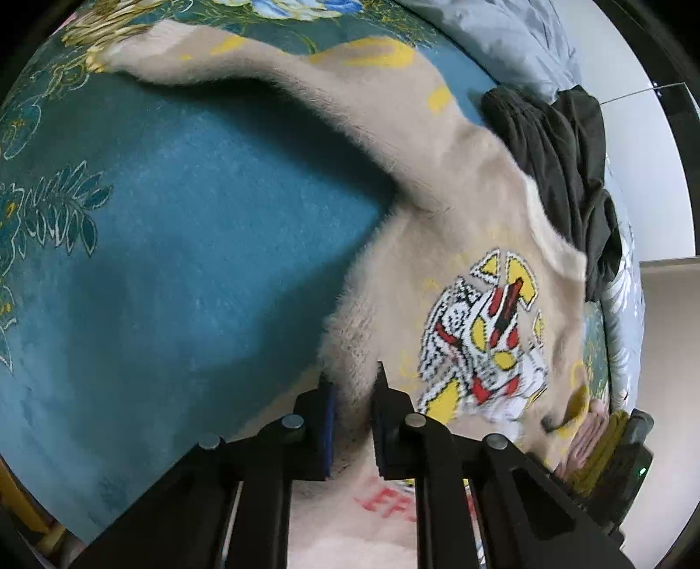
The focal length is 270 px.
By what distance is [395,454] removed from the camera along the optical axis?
7.0cm

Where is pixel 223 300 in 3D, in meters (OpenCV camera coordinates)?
(-0.074, -0.001, 0.146)

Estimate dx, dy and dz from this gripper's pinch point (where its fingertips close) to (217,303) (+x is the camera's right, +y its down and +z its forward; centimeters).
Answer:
(-7.7, -3.4, 1.4)

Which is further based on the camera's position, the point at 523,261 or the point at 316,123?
the point at 523,261

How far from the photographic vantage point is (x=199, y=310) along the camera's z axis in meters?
0.140

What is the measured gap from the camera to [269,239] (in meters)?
0.159

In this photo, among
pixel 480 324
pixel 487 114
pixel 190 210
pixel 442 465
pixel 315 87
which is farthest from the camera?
pixel 487 114

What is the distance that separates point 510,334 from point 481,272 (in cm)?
7.0

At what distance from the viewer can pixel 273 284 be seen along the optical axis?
15.9 cm

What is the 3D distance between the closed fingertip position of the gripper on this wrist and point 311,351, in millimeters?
45

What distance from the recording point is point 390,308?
169mm

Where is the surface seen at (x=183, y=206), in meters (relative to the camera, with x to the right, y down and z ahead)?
(-0.102, -0.058, 0.136)

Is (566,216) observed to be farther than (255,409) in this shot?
Yes

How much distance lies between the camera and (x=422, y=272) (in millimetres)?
189

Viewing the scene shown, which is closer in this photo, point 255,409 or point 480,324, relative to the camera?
point 255,409

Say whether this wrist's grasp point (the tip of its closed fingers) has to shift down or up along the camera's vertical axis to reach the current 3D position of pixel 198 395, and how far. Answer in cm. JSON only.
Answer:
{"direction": "down", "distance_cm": 2.1}

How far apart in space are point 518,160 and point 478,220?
0.175 metres

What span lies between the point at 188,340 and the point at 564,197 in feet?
1.519

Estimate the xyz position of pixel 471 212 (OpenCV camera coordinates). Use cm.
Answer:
(10.4, -7.5, 20.3)

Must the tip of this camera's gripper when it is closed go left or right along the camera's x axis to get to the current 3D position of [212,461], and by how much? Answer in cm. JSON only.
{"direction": "left", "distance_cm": 3.8}

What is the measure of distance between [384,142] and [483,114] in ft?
0.849

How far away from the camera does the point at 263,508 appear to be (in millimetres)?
46

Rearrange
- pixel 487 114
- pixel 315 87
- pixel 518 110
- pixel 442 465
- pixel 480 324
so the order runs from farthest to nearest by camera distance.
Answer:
pixel 487 114 → pixel 518 110 → pixel 480 324 → pixel 315 87 → pixel 442 465

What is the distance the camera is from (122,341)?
117 millimetres

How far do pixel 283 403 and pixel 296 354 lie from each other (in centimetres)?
3.4

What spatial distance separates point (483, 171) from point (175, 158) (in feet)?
0.827

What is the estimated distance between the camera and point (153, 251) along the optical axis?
0.419 ft
